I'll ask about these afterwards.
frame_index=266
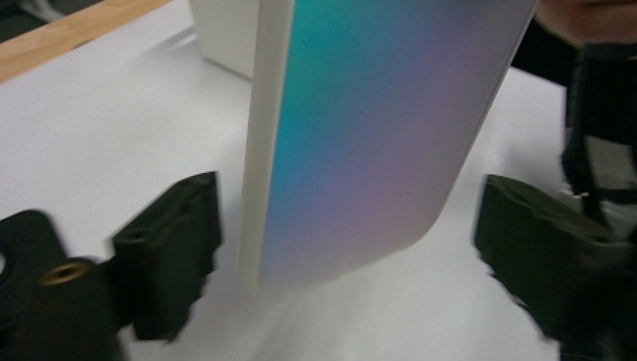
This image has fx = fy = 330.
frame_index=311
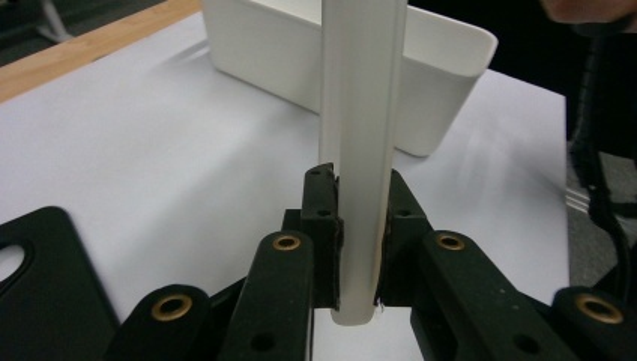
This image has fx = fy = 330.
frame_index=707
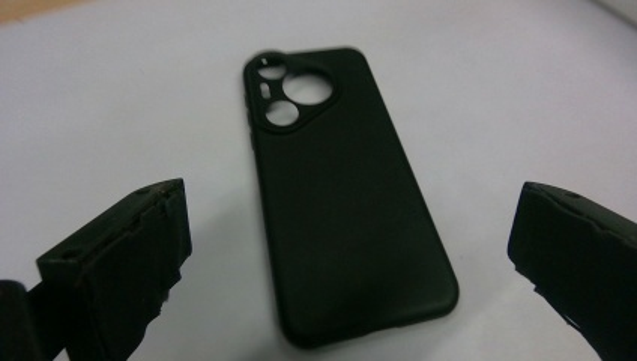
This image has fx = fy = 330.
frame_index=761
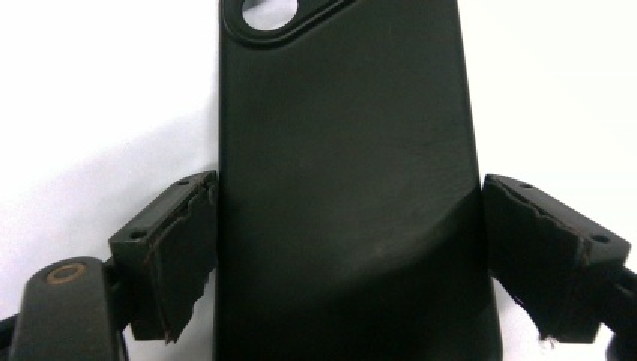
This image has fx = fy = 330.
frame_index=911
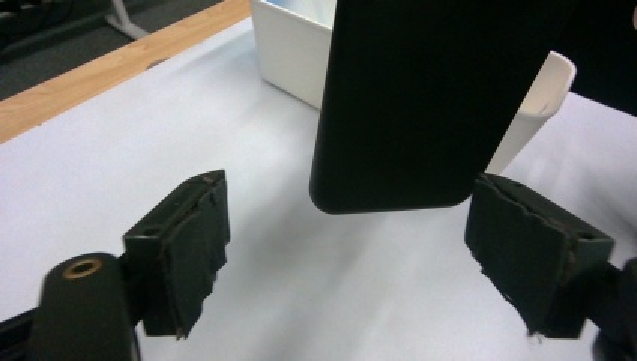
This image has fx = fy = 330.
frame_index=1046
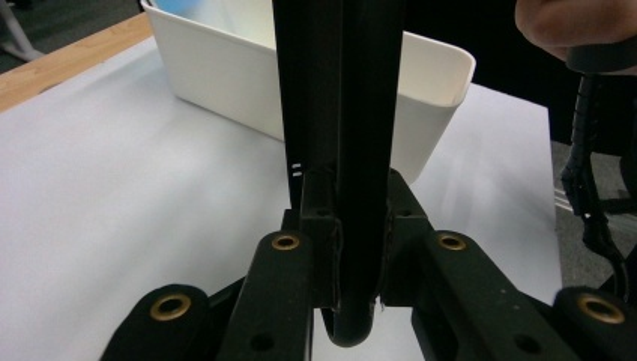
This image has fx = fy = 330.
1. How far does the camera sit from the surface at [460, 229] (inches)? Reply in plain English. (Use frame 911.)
Approximately 10.4 in.
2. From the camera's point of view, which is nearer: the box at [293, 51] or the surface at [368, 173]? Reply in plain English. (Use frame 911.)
The surface at [368, 173] sits closer.
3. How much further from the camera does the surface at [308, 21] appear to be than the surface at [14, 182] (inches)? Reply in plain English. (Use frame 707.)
About 2.9 in further away.
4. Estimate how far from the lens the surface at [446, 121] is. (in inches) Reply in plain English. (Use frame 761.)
Its depth is about 3.5 in.
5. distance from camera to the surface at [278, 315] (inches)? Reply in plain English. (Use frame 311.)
Maybe 2.1 in.
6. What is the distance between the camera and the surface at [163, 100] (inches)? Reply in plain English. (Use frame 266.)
The depth is 12.3 in.
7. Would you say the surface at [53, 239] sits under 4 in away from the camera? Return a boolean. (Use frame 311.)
False
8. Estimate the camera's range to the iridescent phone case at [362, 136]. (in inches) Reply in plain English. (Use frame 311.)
It's 2.7 in away.
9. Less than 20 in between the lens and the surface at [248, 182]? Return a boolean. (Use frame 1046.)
True
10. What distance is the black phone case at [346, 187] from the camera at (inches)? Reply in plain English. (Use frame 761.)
It's about 3.3 in away.
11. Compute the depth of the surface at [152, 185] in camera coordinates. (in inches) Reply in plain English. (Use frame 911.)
Roughly 10.7 in from the viewpoint.
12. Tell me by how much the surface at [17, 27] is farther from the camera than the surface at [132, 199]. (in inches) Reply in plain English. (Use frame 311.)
Roughly 51.1 in farther from the camera.
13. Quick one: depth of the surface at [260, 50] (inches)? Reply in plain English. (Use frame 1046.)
The surface at [260, 50] sits about 9.6 in away.
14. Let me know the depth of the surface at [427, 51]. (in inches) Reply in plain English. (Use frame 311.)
Somewhere near 12.8 in.
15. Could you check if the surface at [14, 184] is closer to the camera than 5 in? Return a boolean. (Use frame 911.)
False
